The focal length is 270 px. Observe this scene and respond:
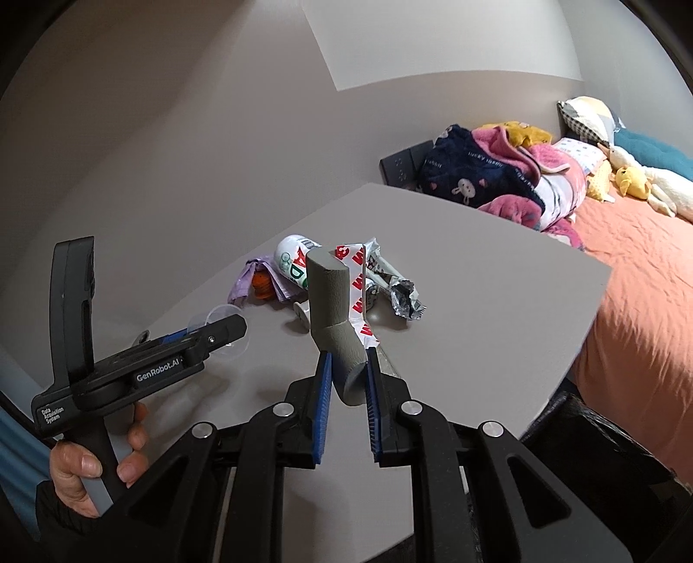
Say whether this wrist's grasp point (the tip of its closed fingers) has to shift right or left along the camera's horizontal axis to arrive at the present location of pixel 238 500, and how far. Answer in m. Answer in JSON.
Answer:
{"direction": "left", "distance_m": 0.025}

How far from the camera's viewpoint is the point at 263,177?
0.44 meters

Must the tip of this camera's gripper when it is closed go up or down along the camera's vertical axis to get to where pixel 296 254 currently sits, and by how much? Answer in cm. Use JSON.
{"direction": "up", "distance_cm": 8.0}

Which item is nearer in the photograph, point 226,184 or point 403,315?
point 403,315

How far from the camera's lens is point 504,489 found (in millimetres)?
40

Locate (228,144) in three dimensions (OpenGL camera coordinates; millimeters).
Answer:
(-208, 257, -379)

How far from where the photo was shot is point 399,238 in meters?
0.36

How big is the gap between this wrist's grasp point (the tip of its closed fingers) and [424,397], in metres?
0.10

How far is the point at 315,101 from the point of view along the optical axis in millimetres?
413

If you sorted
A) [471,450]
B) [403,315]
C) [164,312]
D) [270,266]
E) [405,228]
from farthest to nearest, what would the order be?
[164,312] > [405,228] > [270,266] > [403,315] > [471,450]

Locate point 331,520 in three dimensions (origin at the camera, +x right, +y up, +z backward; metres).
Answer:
(-0.012, -0.163, -0.137)

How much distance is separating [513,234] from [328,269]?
0.928 ft

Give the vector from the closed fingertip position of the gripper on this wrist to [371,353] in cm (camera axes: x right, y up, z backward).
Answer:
(0.9, 1.0, 1.8)

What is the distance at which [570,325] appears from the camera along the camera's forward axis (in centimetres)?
17.6

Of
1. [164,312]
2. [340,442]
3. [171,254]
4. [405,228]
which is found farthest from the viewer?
[164,312]

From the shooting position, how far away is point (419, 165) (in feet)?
1.93

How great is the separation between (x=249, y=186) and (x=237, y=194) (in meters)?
0.03

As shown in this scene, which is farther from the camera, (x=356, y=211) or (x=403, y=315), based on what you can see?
(x=356, y=211)

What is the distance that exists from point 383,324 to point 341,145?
1.331 ft

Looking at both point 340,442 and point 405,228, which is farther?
point 405,228

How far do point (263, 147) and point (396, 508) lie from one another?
529 mm

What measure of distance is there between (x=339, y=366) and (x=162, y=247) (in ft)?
1.49

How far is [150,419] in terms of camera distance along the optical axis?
25.2 centimetres

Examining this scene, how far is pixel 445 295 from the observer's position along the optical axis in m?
0.26

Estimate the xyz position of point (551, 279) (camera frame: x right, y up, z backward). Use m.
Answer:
(0.212, 0.013, -0.219)

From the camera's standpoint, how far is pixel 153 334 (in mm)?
403

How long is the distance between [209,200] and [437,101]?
0.60 metres
